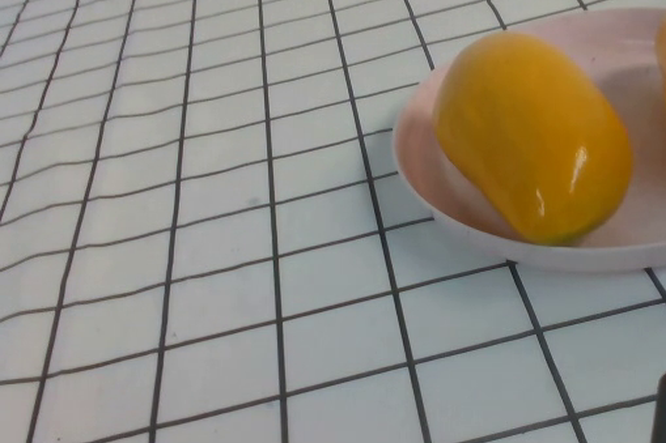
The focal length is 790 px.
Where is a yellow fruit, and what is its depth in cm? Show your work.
Location: (525, 123)
Endpoints: (478, 187), (592, 81)
Apparent size = √((592 - 478)² + (187 - 81)²) = 156 px
Actual size ≈ 6.1 cm
Depth = focal length · actual size / apparent size = 790 · 6.1 / 156 = 30.9 cm
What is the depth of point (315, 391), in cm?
28.4
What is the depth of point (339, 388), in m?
0.28
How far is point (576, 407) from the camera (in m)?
0.26
